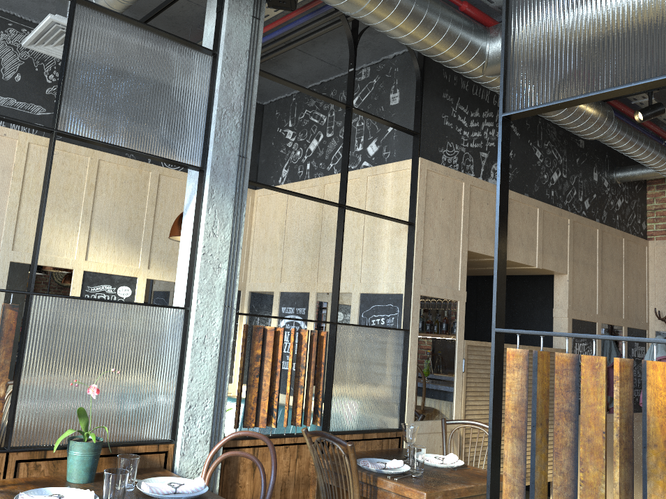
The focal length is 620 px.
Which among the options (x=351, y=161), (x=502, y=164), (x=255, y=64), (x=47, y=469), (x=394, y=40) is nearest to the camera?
(x=502, y=164)

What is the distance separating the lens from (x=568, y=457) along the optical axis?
5.59 feet

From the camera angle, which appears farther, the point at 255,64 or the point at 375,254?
the point at 375,254

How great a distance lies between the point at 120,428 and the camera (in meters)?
2.58

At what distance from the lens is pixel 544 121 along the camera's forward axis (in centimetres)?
516

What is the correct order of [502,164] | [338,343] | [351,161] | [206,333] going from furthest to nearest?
[351,161] → [338,343] → [206,333] → [502,164]

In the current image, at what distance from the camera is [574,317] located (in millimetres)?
5293

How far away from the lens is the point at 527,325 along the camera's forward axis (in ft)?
21.5

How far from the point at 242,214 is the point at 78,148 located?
190cm

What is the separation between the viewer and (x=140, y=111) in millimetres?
2696

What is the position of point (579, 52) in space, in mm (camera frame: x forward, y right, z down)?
(1832, 703, -568)

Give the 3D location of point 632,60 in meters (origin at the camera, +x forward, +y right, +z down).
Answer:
(1.72, 0.80, -0.51)

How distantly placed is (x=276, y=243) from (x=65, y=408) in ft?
8.90

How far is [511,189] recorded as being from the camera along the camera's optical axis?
477 centimetres

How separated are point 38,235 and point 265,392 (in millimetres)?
1360

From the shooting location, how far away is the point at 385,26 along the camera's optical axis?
10.1 feet

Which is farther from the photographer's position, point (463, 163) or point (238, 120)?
point (463, 163)

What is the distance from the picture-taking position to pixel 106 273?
4.32 meters

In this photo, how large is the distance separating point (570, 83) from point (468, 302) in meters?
5.25

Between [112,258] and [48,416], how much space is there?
2127 mm

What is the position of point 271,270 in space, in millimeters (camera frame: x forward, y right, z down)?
(4957, -494, 166)

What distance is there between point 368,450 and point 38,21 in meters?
3.55

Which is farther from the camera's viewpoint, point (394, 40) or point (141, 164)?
point (141, 164)
